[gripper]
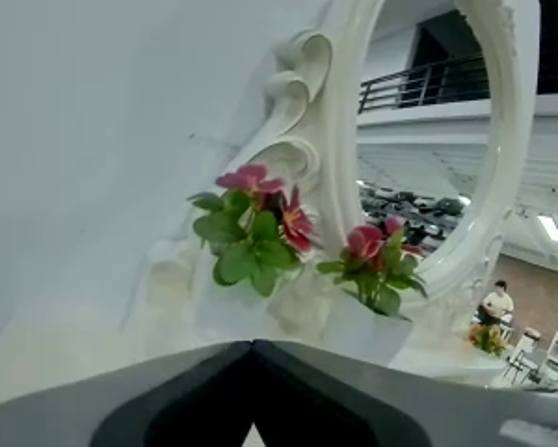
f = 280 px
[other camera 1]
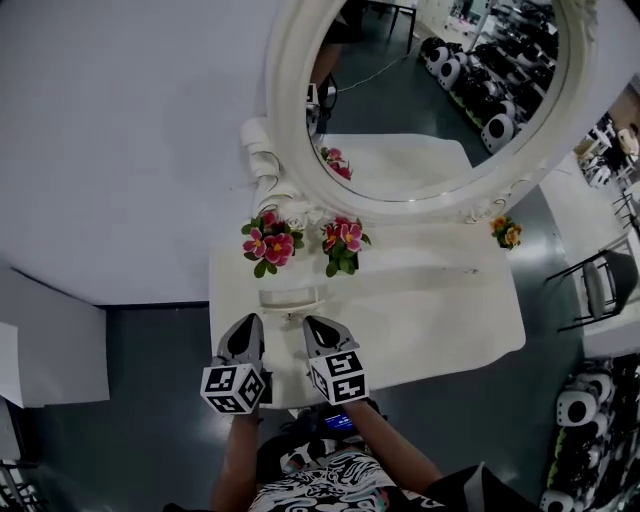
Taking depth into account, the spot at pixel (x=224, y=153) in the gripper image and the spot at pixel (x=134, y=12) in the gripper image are 18.0 centimetres apart.
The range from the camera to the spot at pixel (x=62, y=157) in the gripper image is 22.8 centimetres.
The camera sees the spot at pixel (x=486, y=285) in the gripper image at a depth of 56.8 centimetres.
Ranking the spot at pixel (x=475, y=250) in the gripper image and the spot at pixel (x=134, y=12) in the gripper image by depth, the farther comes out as the spot at pixel (x=475, y=250) in the gripper image.
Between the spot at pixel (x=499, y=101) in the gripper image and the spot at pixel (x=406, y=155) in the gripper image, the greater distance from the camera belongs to the spot at pixel (x=406, y=155) in the gripper image.
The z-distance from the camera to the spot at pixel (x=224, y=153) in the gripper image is 29.9 centimetres.
